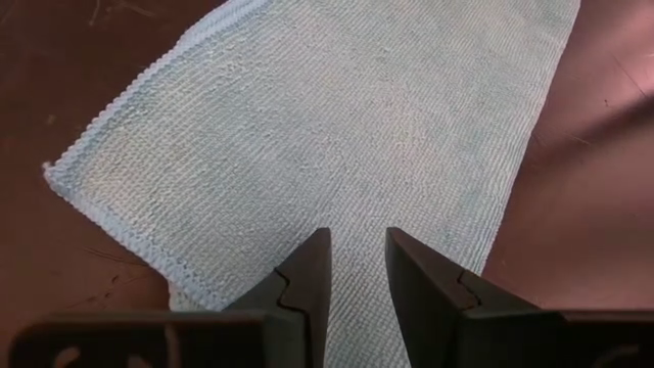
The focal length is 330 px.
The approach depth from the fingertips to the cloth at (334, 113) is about 4.4 centimetres.
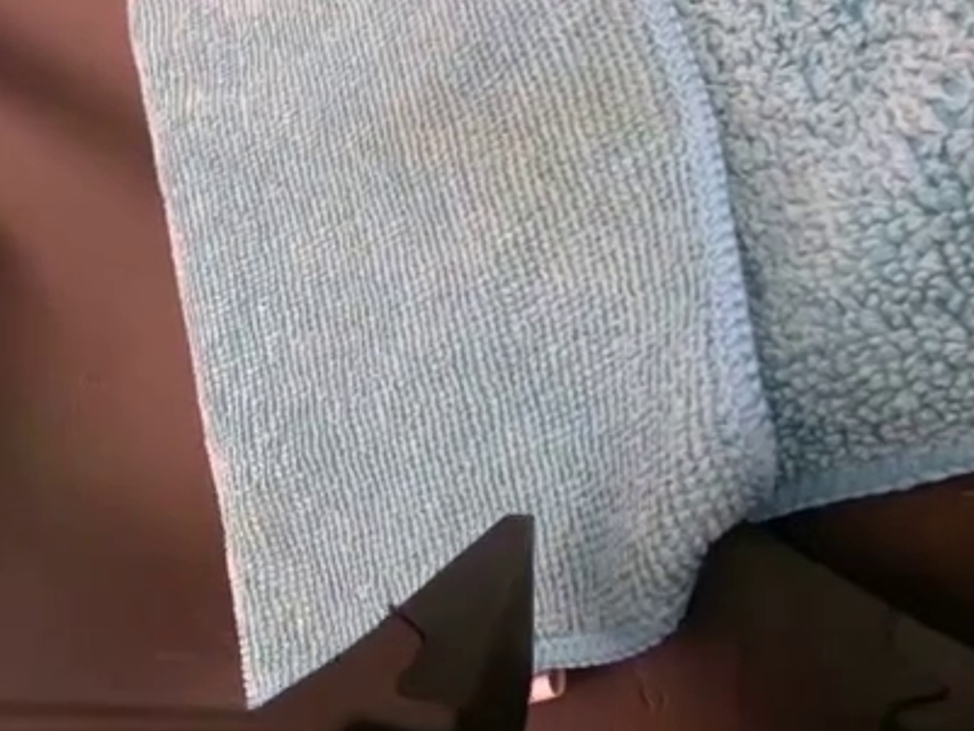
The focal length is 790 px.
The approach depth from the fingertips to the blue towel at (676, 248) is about 0.6 centimetres.
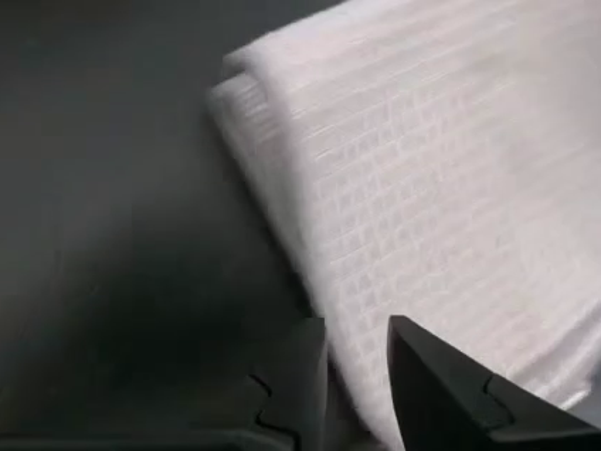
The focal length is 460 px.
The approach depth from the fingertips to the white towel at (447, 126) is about 8.7 centimetres.
